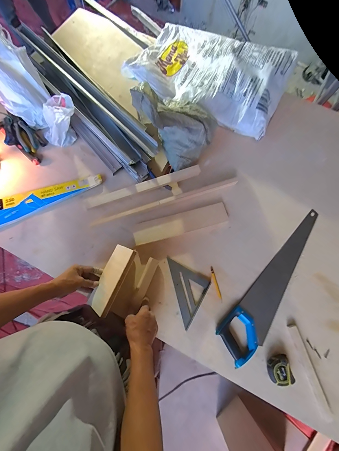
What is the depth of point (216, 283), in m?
0.697
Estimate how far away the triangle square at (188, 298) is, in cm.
68.9
